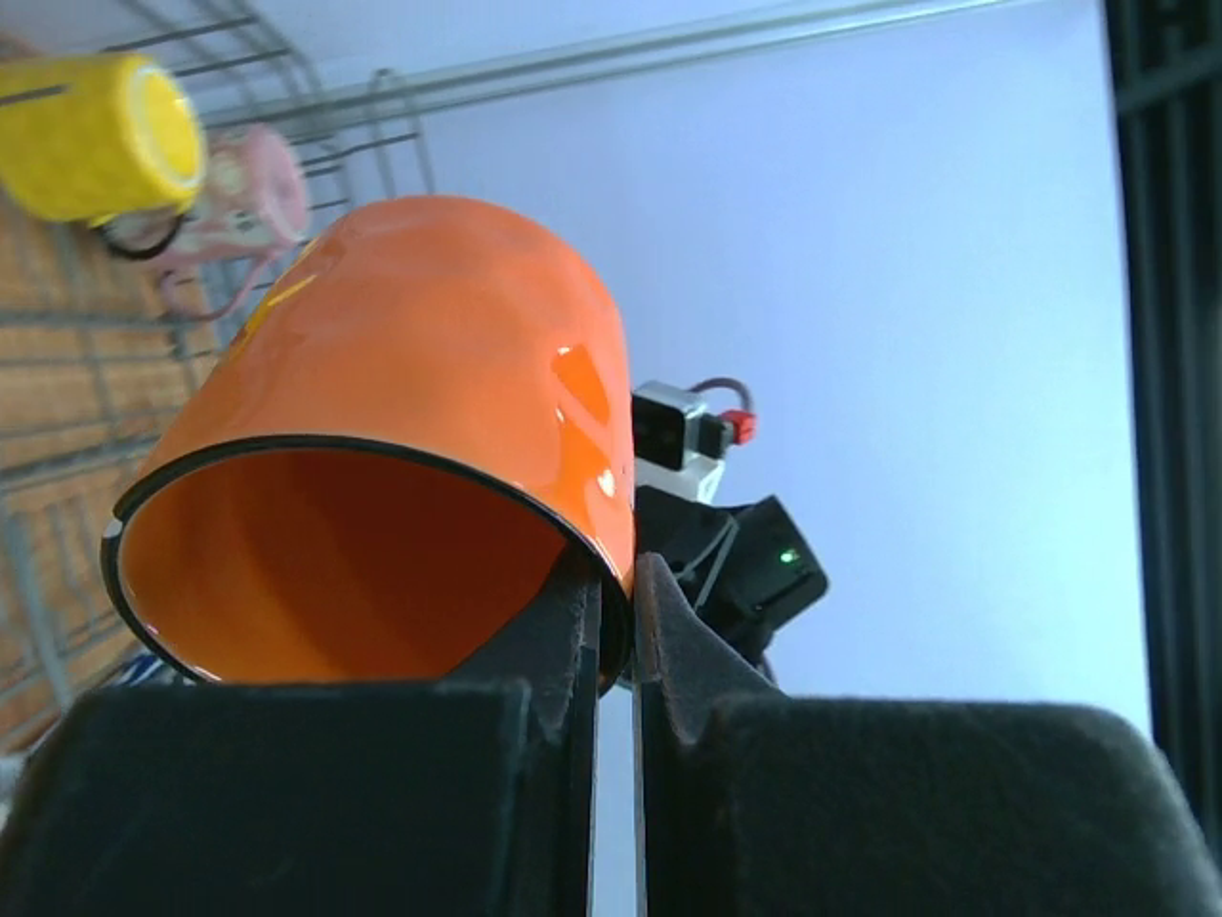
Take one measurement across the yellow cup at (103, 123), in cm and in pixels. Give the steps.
True span ≈ 9.4 cm
Endpoints: (103, 56), (103, 220)
Span in pixels = 220 - 56 = 164 px
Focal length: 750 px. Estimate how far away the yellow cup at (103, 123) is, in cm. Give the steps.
Distance from the camera = focal length × true span / span in pixels = 750 × 9.4 / 164 = 43.0 cm
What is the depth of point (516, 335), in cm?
12.8
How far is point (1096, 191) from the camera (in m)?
0.775
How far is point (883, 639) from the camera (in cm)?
86.0
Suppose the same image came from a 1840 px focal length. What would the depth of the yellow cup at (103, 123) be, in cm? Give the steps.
Distance from the camera = focal length × true span / span in pixels = 1840 × 9.4 / 164 = 105.5 cm
